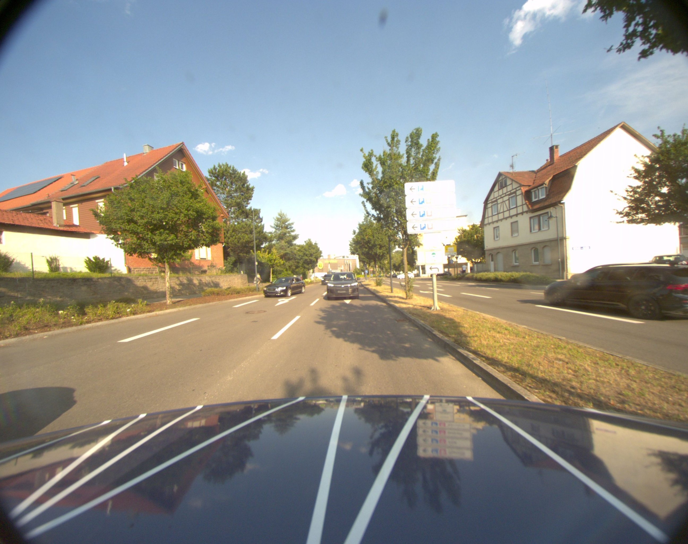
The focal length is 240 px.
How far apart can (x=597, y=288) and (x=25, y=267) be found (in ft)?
91.1

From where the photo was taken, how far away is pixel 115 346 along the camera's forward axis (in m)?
6.15

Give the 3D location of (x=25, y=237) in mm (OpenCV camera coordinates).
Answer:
(-19145, -2243, 14436)

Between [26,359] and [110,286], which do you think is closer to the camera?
[26,359]

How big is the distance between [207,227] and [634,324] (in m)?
16.9

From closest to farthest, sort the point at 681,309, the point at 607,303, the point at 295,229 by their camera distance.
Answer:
the point at 681,309 < the point at 607,303 < the point at 295,229

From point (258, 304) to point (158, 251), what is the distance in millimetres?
6540

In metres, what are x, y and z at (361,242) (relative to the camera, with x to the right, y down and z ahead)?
(1.52, -3.07, 22.96)

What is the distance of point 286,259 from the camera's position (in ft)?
129

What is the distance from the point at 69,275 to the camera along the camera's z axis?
14.7 m

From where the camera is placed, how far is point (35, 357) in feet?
17.8

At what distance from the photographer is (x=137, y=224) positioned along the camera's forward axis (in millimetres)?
10709

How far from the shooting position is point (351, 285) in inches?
543

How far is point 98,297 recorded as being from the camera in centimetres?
1473

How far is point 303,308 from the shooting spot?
11823 mm

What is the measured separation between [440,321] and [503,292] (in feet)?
37.1

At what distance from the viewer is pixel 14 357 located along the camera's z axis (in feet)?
18.3

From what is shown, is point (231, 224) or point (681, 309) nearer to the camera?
point (681, 309)

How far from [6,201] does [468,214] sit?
7631 cm

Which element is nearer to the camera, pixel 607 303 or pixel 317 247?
pixel 607 303

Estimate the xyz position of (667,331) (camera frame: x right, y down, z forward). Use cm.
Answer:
(753, 133, 565)

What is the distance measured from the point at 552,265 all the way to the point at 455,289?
31.8ft

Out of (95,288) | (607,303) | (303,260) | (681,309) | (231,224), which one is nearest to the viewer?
(681,309)
